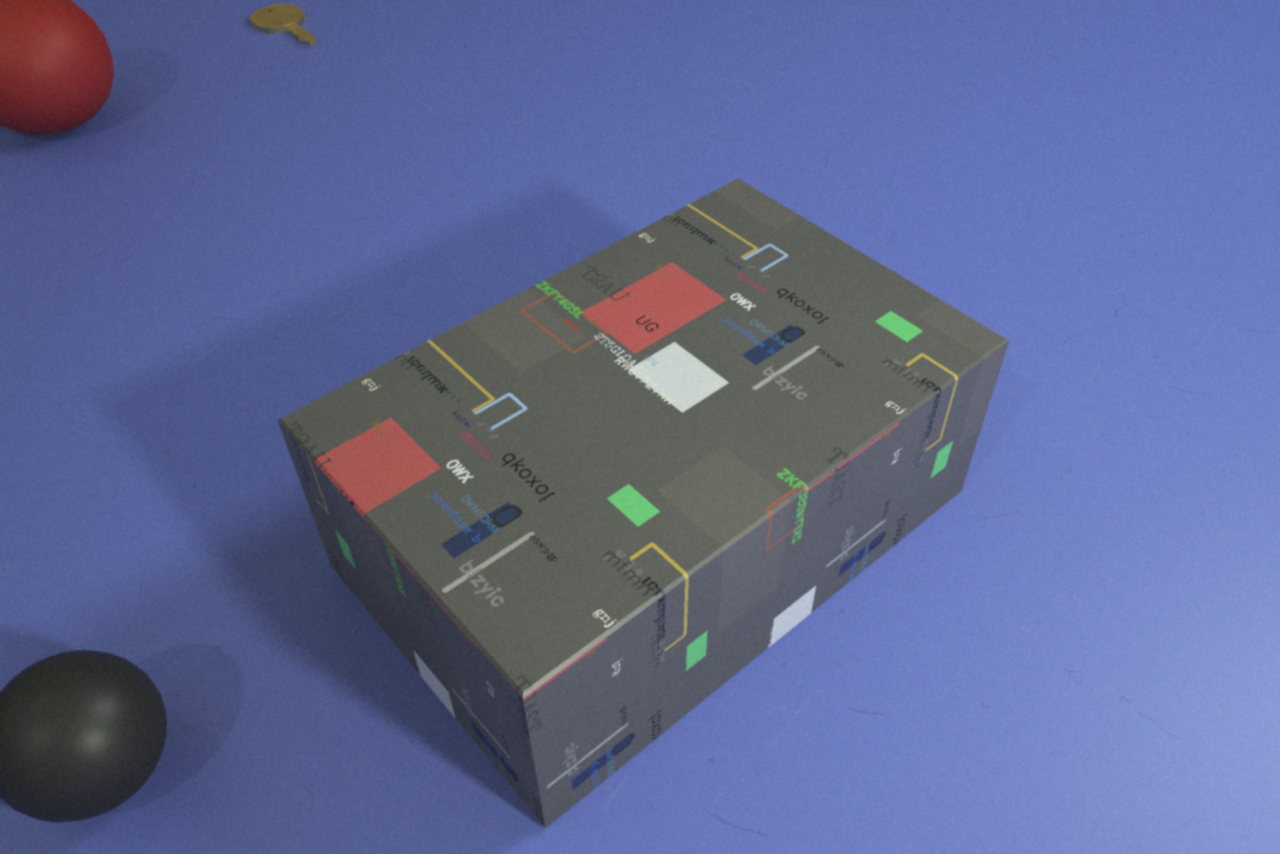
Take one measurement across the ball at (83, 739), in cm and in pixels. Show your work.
Actual size ≈ 3.8 cm
Endpoints: (83, 650), (83, 819)
Size in pixels = 819 − 650 = 169 px
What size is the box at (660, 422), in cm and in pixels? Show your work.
Actual size ≈ 17.1 cm
Endpoints: (392, 640), (866, 255)
Size in pixels = √((866 − 392)² + (640 − 255)²) = 611 px
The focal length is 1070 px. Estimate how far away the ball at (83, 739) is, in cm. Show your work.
Distance from the camera = focal length × actual size / size in pixels = 1070 × 3.8 / 169 = 24.1 cm
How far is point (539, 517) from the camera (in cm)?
24.6
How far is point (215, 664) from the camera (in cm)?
29.3
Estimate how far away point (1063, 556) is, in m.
0.316
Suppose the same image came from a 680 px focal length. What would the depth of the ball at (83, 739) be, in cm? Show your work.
Distance from the camera = focal length × actual size / size in pixels = 680 × 3.8 / 169 = 15.3 cm
